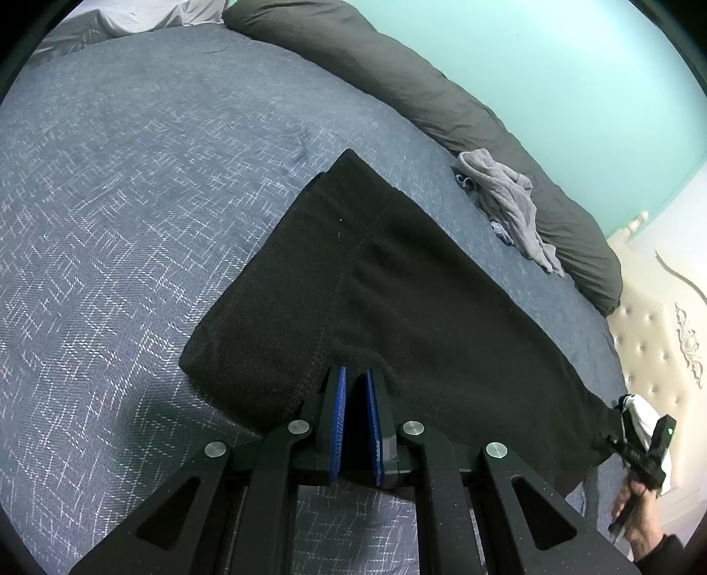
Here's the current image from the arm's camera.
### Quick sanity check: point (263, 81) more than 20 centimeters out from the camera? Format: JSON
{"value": true}

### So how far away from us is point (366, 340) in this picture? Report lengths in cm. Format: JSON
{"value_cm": 15.0}

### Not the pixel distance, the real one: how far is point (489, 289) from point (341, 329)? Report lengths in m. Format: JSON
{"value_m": 0.172}

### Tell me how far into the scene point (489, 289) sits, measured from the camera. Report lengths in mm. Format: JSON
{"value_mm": 242}

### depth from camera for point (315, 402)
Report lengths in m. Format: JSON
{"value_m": 0.093}

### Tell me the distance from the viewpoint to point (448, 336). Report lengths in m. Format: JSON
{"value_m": 0.197}

